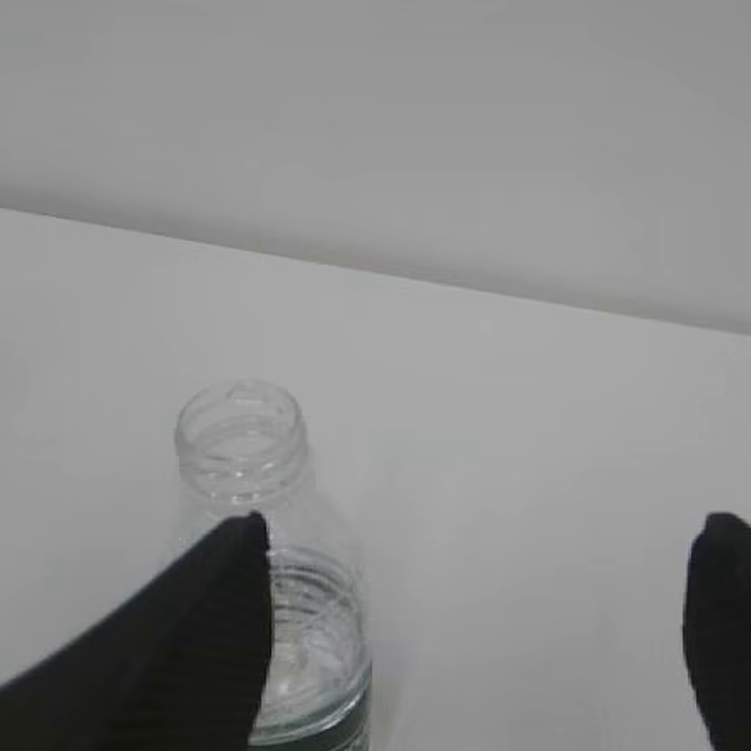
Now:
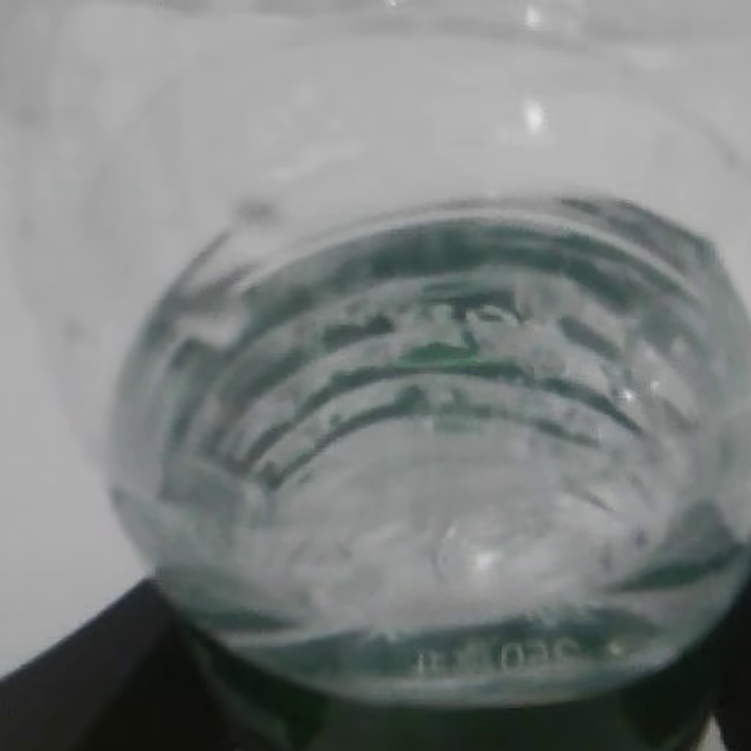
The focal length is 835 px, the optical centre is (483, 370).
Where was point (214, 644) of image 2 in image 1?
on the gripper
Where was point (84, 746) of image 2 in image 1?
on the gripper
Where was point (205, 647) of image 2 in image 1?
on the gripper
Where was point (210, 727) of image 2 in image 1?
on the gripper
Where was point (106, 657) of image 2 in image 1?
on the gripper
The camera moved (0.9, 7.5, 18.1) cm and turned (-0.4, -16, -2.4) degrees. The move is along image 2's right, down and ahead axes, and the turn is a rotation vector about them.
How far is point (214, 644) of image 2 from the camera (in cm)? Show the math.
In image 1: it moves with the camera, so can't triangulate
Depth ≈ 10.2 cm
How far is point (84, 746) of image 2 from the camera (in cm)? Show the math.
In image 1: it moves with the camera, so can't triangulate
Depth ≈ 6.9 cm
